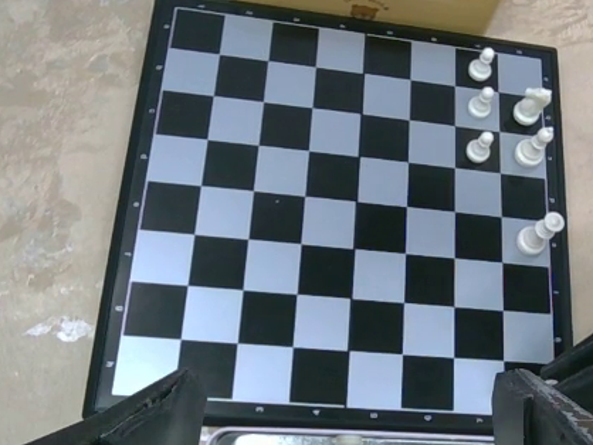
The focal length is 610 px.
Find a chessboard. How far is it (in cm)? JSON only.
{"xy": [322, 275], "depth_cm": 36.8}
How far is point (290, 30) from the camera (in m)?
0.412
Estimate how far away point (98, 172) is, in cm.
37.9
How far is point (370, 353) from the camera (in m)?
0.361
